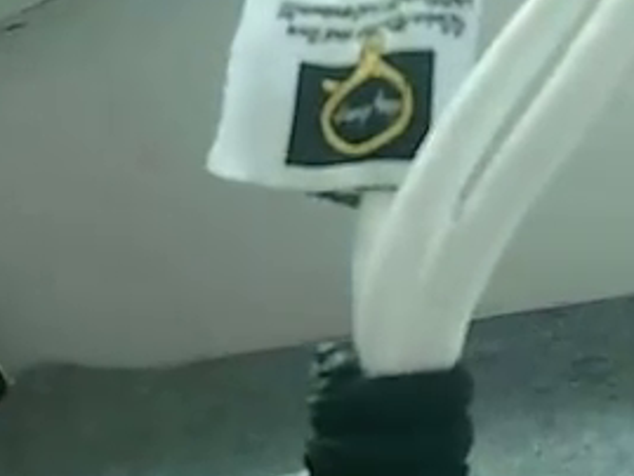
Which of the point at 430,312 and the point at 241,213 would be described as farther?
the point at 241,213

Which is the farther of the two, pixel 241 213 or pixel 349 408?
pixel 241 213

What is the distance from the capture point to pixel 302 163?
0.394 feet

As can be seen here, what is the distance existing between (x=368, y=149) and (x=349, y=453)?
0.034 metres

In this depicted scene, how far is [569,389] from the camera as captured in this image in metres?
0.471

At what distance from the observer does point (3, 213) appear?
0.733 meters

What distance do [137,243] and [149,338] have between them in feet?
0.254

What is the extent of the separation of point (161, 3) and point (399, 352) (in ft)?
1.604

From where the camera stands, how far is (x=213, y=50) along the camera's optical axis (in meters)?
0.577

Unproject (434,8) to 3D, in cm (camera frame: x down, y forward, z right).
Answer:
(-2.6, 11.9, 1.3)

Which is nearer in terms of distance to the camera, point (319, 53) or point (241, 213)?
point (319, 53)

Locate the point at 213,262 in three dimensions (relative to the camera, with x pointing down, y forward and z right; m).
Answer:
(0.015, 0.662, -0.063)

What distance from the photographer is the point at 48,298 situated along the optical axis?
0.758m

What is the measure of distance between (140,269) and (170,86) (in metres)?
0.143

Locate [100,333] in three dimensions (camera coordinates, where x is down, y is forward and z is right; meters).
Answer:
(0.066, 0.753, -0.148)

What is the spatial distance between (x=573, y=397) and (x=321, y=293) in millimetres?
207

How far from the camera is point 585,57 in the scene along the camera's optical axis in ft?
0.359

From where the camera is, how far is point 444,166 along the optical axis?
0.112 meters

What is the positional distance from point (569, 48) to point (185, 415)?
1.810 ft

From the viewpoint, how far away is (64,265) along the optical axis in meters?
0.731

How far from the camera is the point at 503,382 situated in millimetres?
503
